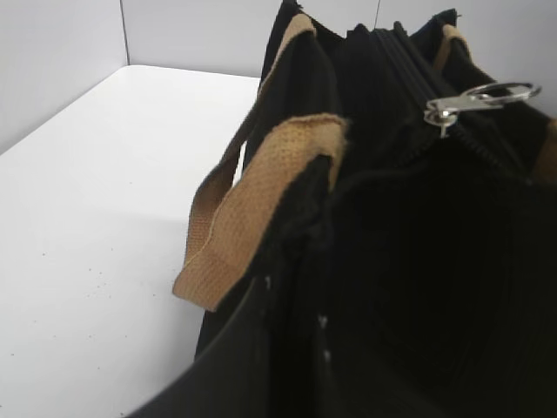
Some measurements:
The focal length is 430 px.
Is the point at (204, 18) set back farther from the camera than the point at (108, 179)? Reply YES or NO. YES
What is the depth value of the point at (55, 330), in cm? 22.4 cm
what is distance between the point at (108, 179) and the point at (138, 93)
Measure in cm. 18.2 cm
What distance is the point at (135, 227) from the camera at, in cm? 29.9 cm
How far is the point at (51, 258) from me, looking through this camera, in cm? 26.5 cm
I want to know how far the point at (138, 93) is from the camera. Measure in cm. 49.0 cm
